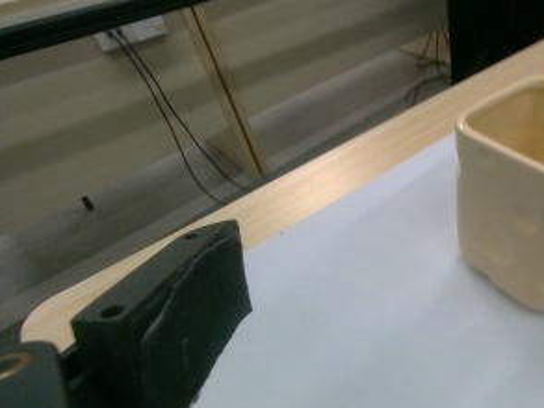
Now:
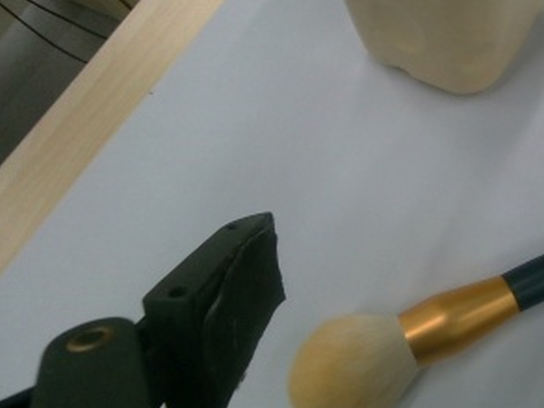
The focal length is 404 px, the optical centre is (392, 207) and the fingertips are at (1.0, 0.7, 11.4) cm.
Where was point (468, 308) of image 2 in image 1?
out of view
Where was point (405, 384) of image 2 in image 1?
out of view
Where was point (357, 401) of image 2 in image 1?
out of view
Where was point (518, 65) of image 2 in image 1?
out of view
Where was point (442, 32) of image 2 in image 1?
[530, 257]
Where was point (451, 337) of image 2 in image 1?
out of view
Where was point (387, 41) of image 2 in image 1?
[481, 252]
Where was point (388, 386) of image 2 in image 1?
out of view
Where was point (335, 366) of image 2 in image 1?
out of view
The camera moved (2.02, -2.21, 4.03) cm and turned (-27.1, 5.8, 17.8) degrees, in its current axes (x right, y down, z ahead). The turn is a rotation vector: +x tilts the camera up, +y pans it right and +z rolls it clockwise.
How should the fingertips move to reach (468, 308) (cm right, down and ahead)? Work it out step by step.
Same point in image 1: out of view, so can't triangulate
Depth by eye ≈ 15.7 cm
Right of the camera = (x - centre x) · depth / focal length = (468 - 392) · 15.7 / 404 = 3.0 cm
Down from the camera = (y - centre y) · depth / focal length = (308 - 207) · 15.7 / 404 = 3.9 cm
Offset = (right, down, depth) - fingertips = (3.0, 3.9, 15.7) - (1.0, 0.7, 11.4) = (2.0, 3.2, 4.3) cm
Between the fingers? no
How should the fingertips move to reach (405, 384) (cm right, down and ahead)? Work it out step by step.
Same point in image 1: out of view, so can't triangulate
Depth by eye ≈ 15.2 cm
Right of the camera = (x - centre x) · depth / focal length = (405 - 392) · 15.2 / 404 = 0.5 cm
Down from the camera = (y - centre y) · depth / focal length = (384 - 207) · 15.2 / 404 = 6.7 cm
Offset = (right, down, depth) - fingertips = (0.5, 6.7, 15.2) - (1.0, 0.7, 11.4) = (-0.5, 6.0, 3.8) cm
Between the fingers? no
